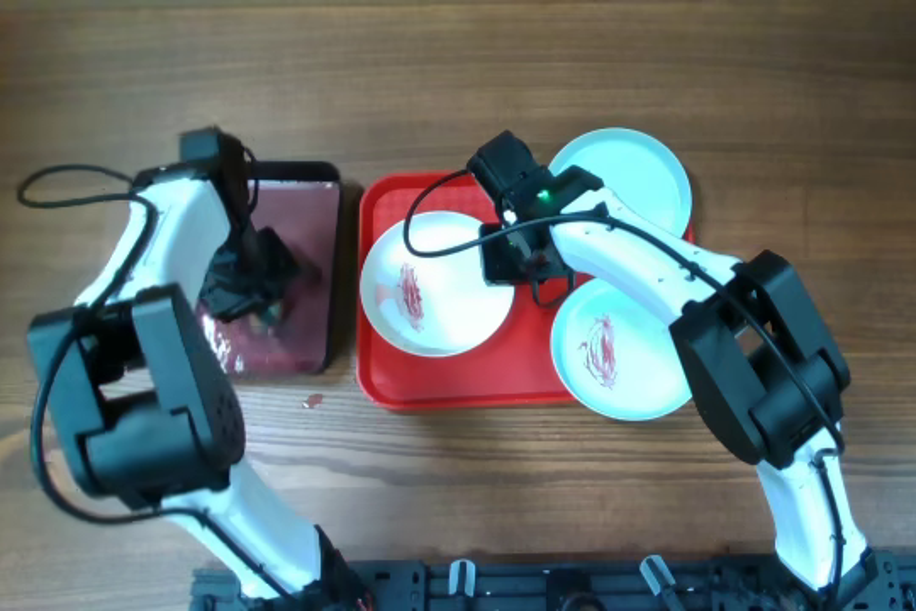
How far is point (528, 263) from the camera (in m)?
0.80
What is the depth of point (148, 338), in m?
0.47
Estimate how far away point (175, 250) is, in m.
0.55
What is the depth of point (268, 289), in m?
0.82
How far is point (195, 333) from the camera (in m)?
0.49
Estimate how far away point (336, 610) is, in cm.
73.3
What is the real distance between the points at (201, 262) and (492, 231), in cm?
32.9
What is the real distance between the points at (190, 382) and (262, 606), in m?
0.28
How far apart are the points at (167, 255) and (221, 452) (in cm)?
14.6
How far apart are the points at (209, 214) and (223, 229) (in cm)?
2.2
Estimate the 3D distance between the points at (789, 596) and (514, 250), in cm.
41.9
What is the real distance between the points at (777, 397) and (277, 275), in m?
0.54
